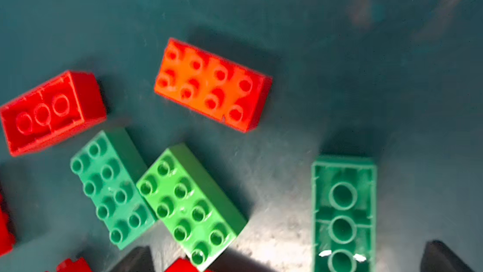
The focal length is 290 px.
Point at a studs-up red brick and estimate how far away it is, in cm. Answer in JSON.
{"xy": [212, 85], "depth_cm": 16.5}
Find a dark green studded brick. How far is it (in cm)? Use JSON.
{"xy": [110, 187], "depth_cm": 18.3}
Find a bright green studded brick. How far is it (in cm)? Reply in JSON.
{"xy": [191, 203], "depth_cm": 17.1}
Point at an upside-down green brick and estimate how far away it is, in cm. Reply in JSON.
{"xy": [343, 228], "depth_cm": 15.3}
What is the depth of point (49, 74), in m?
0.215
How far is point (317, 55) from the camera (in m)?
0.174
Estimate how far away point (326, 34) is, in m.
0.173
